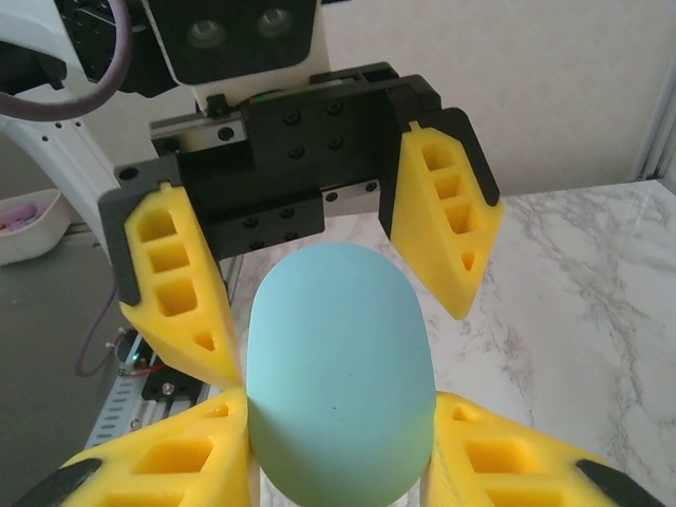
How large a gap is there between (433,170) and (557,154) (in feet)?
2.350

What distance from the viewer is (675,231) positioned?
599mm

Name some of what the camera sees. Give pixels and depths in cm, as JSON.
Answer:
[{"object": "charging case", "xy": [341, 371], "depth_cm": 8.7}]

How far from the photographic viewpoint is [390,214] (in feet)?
0.566

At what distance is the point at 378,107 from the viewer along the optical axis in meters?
0.158

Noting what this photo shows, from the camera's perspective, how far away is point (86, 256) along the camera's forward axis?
76.1cm

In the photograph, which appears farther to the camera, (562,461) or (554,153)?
(554,153)

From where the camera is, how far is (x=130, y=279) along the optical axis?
11.8 cm

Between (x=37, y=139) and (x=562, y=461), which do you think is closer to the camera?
(x=562, y=461)

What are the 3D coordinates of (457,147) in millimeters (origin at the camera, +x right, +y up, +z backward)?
(42, 39, -147)

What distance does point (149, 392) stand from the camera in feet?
1.635

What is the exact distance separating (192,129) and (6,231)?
2.813 feet

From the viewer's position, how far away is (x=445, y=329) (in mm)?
522

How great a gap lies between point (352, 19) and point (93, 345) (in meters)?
0.595

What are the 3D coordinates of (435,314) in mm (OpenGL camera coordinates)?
(127, -75, -541)

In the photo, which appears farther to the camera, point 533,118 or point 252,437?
point 533,118

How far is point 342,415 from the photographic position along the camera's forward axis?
83 millimetres

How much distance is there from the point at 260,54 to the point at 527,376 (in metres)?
0.451
